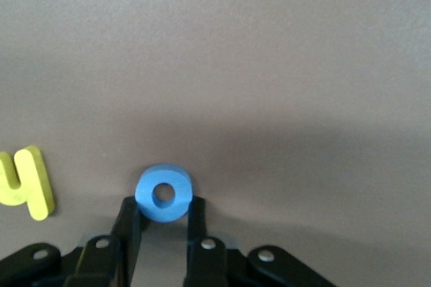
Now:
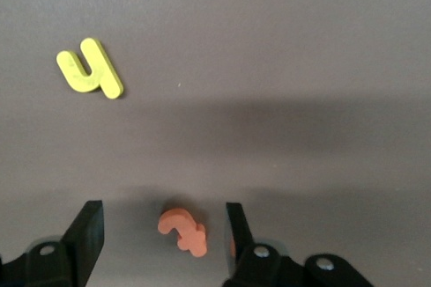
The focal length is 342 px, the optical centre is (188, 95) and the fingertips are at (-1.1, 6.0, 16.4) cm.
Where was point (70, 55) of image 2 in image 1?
[0, 161]
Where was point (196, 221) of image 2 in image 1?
out of view
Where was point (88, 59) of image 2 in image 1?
[19, 172]
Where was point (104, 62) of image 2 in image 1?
[37, 177]
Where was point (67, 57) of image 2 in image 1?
out of view
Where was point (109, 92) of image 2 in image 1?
[35, 213]
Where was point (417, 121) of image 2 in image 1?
out of view
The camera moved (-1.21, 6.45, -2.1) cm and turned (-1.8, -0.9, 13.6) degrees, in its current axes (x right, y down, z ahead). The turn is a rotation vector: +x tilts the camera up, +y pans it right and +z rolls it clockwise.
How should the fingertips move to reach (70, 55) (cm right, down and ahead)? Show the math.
In image 1: (0, 161)
Lens distortion: small
With the camera's turn undone = (0, 161) rotated by (1.8, 0.9, -13.6) degrees = (27, 191)
Disparity in y = 191 - 55 = 136 px
Pixels from centre = 191 - 95 = 96 px
Depth = (focal length × move down - pixels from centre × move ahead) / disparity = (342 × 6.45 - 96 × (-2.1)) / 136 = (2205.9 - (-201.6)) / 136 = 2407.5 / 136 = 17.7 cm
Right of the camera = (x - centre x) × depth / focal length = (70 - 188) × 17.7 / 342 = -6.1 cm
Down from the camera = (y - centre y) × depth / focal length = (55 - 95) × 17.7 / 342 = -2.1 cm
From the fingertips = (right, down, depth) - fingertips = (-6.1, -2.1, 17.7) - (-1.1, 6.0, 16.4) = (-5.0, -8.1, 1.3) cm
Between the fingers? no
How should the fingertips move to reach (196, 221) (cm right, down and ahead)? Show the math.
In image 1: out of view, so can't triangulate
Depth by eye ≈ 19.5 cm
Right of the camera = (x - centre x) × depth / focal length = (196 - 188) × 19.5 / 342 = 0.5 cm
Down from the camera = (y - centre y) × depth / focal length = (221 - 95) × 19.5 / 342 = 7.2 cm
From the fingertips = (right, down, depth) - fingertips = (0.5, 7.2, 19.5) - (-1.1, 6.0, 16.4) = (1.6, 1.2, 3.1) cm
Between the fingers? no
